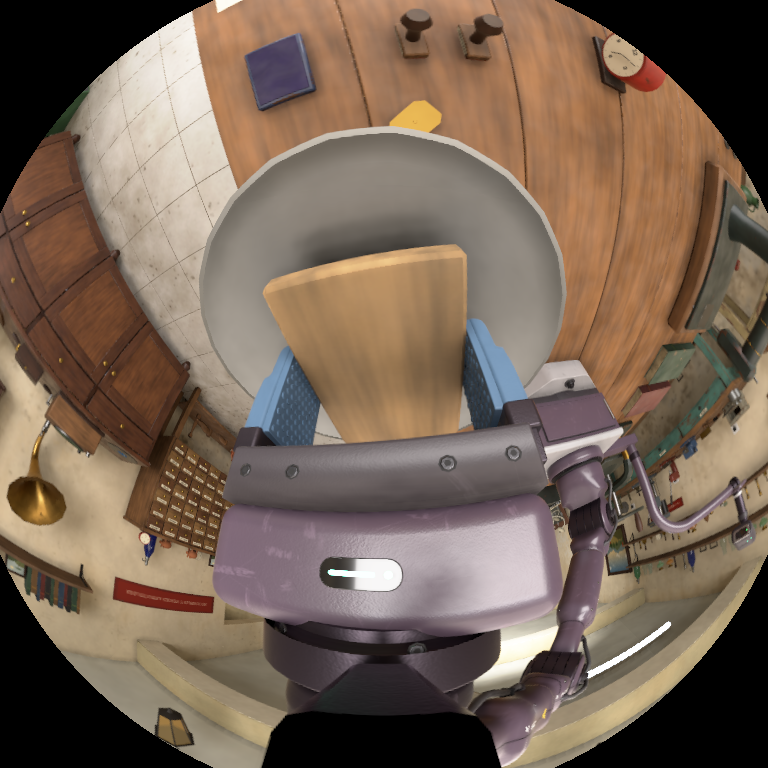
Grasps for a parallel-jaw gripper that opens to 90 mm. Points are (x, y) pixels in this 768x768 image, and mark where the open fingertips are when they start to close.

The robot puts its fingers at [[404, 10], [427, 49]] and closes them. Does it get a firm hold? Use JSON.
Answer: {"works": true}

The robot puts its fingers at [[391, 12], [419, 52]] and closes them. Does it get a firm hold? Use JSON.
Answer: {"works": true}

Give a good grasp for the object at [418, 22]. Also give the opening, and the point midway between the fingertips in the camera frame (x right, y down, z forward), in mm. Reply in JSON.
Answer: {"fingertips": [[388, 26], [440, 34]], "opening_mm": 50, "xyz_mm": [29, -338, 57]}

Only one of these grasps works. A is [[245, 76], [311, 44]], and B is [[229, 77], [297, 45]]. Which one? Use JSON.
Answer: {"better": "A", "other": "finger_hits_object"}

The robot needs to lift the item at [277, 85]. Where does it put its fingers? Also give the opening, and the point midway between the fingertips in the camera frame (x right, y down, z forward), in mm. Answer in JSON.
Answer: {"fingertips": [[246, 86], [318, 58]], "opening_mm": 90, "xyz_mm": [-116, -353, 102]}

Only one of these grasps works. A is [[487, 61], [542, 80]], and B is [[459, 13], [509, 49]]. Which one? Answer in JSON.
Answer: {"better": "B", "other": "misses"}

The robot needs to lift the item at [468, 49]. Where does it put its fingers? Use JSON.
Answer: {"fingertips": [[455, 36], [508, 32]]}

